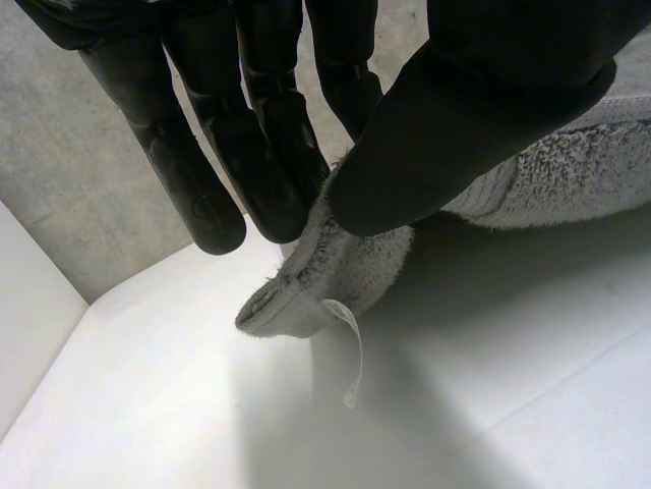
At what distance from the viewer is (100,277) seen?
615 mm

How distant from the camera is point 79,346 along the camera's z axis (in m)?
0.457

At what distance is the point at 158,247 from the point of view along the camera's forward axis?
0.626 m

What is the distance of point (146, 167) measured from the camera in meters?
0.589

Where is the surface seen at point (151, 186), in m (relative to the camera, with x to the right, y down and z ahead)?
(-0.264, -0.092, 0.598)

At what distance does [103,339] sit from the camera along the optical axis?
1.442 ft

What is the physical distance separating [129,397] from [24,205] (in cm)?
41.6

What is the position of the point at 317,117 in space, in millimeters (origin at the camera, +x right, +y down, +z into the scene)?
(-14, -208, 637)

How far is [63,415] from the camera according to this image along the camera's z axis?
0.326m

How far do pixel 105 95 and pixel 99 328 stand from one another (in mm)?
318

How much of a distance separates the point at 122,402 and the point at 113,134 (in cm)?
41.2

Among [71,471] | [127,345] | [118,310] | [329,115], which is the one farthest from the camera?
[329,115]

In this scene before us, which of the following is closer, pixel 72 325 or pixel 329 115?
pixel 72 325

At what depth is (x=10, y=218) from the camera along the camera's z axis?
53.8cm

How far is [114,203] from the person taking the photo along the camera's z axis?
59.1 centimetres

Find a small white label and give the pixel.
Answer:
(344,313)

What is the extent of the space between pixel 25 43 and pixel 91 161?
0.518 feet

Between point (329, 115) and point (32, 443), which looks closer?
point (32, 443)
